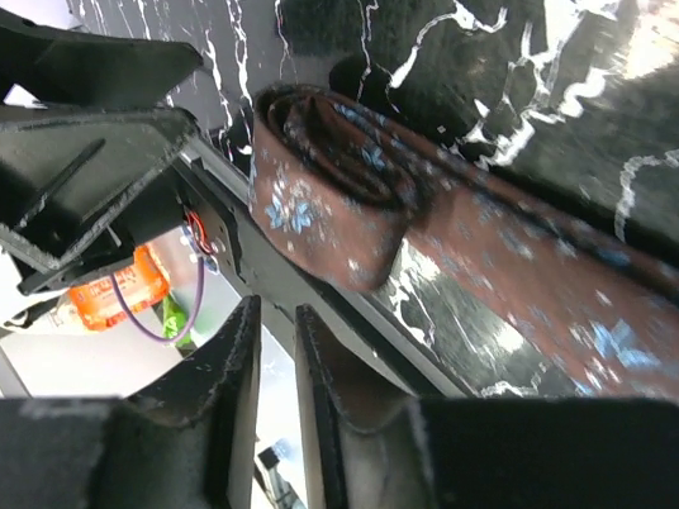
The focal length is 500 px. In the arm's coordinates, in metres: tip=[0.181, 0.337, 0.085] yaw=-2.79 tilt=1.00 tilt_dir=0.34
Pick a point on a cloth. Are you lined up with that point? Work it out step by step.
Cloth: at (346, 184)
Where the gripper would land if it went straight down: (376, 254)
Gap right in the picture ≈ -0.020 m
Gap up in the picture ≈ 0.015 m
Picture right, in the arm's axes = (cos(yaw), sin(yaw)) = (cos(-2.79), sin(-2.79)) = (-0.939, -0.344)
Picture up, in the arm's axes = (-sin(yaw), cos(yaw)) = (0.344, -0.939)
Move = gap right × picture right + gap up × picture up = -0.020 × (-0.939, -0.344) + 0.015 × (0.344, -0.939) = (0.024, -0.007) m
New position = tip + move = (0.181, 0.337) + (0.024, -0.007) = (0.205, 0.330) m
Distance to move = √(0.024² + (-0.007)²) = 0.025 m
Lined up (within 0.02 m)? 0.025 ≥ 0.02, so no
